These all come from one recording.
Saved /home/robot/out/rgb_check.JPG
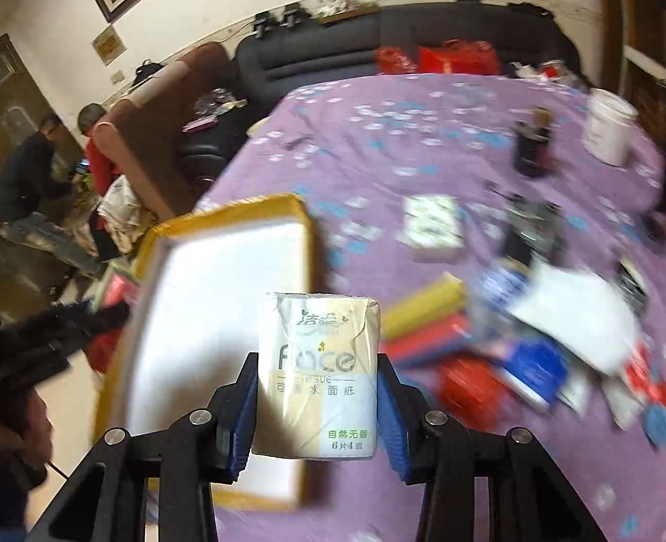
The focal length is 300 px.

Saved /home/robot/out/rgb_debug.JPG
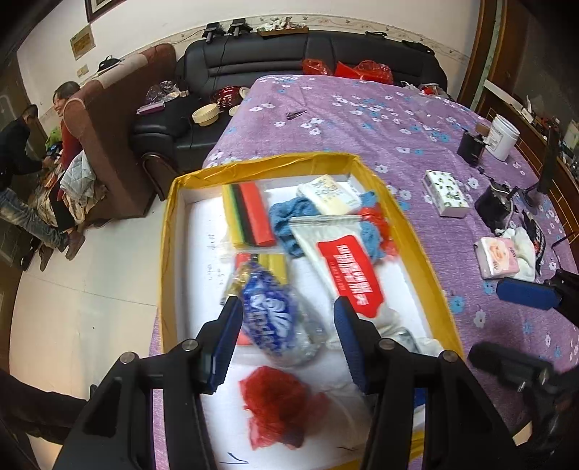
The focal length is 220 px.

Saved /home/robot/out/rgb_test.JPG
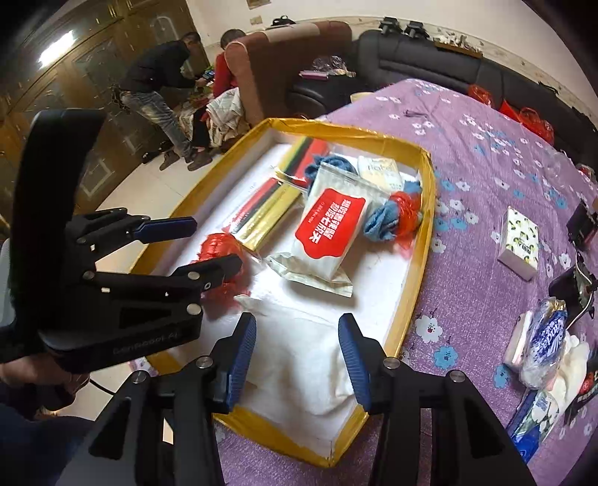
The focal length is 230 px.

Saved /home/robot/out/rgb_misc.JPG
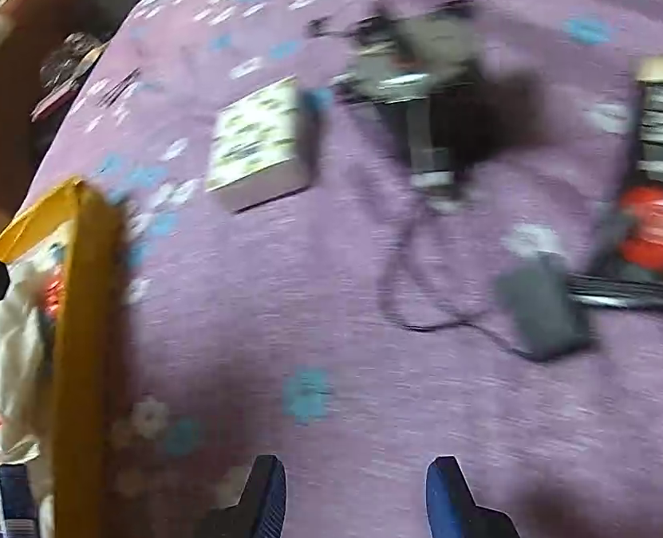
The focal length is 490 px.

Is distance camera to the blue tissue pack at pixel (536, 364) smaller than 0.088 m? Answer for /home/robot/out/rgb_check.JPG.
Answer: No
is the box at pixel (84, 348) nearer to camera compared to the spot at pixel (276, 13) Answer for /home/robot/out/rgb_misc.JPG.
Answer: Yes
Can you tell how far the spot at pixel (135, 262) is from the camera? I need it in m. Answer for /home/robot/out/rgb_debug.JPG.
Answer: 1.090 m
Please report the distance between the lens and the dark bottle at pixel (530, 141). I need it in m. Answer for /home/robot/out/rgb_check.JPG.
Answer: 0.289 m
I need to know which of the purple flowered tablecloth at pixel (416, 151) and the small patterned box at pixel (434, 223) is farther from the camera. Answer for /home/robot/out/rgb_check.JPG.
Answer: The purple flowered tablecloth
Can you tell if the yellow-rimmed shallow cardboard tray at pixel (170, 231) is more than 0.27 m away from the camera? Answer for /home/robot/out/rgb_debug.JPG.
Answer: No
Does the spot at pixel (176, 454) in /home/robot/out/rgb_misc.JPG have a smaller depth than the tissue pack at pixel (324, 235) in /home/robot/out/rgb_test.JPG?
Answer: No
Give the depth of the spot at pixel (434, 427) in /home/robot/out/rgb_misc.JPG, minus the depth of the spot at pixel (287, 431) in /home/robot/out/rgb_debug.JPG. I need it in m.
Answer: 0.054 m
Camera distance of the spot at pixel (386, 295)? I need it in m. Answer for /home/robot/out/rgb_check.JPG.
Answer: 0.285 m
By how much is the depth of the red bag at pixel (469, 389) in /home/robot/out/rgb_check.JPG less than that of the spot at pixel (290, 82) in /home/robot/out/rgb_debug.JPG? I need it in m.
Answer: 0.316 m
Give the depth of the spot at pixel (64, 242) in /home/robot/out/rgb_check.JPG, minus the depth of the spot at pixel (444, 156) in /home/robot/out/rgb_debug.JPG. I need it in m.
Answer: 1.112 m
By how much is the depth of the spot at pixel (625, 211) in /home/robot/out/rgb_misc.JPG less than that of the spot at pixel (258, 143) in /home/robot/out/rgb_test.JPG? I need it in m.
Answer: 0.145 m
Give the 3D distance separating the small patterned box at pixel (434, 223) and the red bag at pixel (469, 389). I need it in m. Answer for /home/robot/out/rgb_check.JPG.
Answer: 0.166 m
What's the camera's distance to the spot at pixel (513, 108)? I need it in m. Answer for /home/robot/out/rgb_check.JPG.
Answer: 0.426 m
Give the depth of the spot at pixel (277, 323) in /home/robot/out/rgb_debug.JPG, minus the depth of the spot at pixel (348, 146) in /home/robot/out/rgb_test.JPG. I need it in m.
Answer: -0.128 m
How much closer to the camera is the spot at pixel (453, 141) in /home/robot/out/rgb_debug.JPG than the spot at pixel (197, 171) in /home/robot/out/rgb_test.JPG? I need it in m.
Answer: 1.390 m
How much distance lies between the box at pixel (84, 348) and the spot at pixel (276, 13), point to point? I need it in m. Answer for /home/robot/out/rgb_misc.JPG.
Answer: 0.318 m
